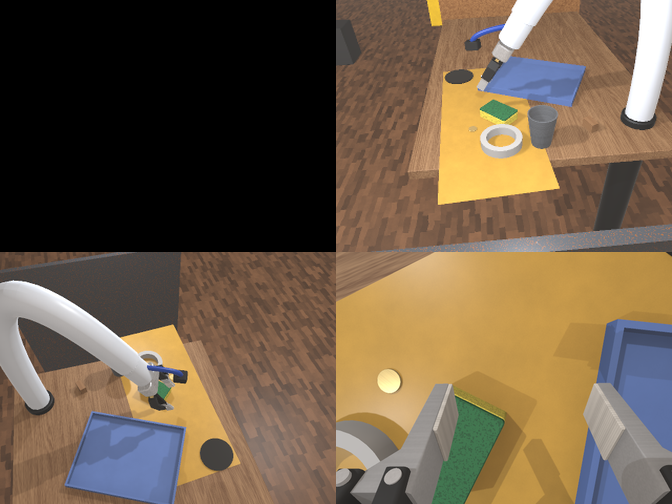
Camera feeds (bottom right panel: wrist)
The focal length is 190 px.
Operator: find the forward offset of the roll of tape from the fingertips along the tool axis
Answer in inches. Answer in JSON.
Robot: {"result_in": 1.1}
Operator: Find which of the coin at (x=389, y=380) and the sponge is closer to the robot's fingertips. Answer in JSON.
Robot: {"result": "sponge"}
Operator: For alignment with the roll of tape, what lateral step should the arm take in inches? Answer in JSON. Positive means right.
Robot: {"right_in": -5.2}
